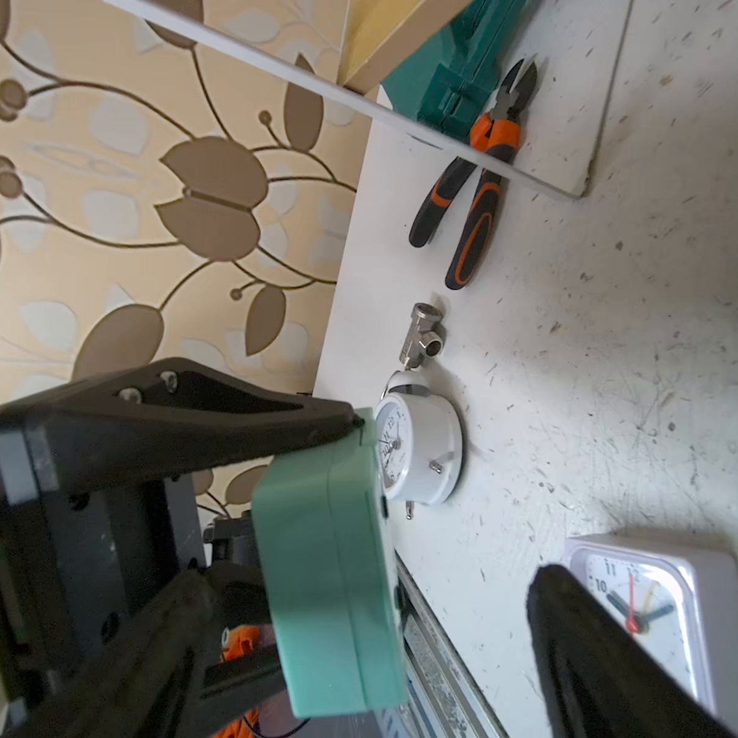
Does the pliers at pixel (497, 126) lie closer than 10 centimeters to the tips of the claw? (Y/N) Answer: N
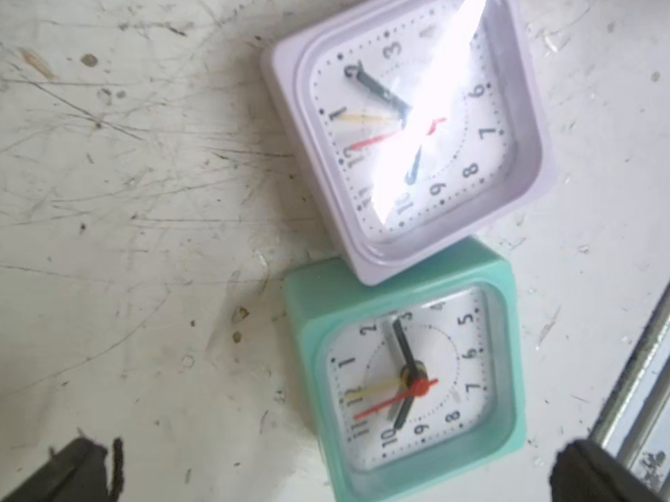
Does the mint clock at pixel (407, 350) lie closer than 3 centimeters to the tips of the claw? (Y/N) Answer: N
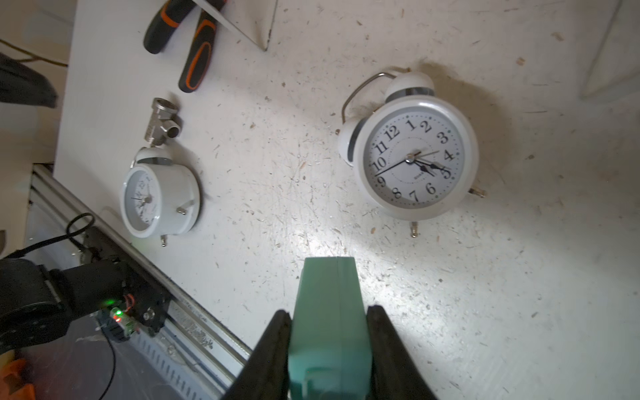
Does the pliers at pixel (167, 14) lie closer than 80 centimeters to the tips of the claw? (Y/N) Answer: Y
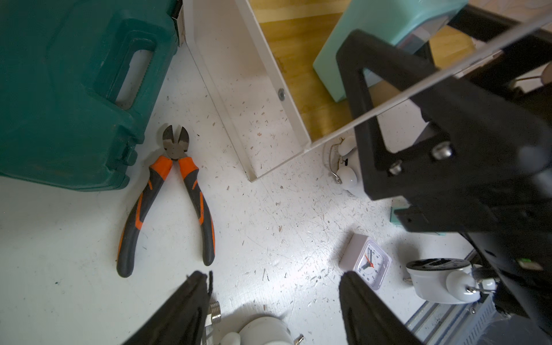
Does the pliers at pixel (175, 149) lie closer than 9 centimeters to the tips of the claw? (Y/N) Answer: N
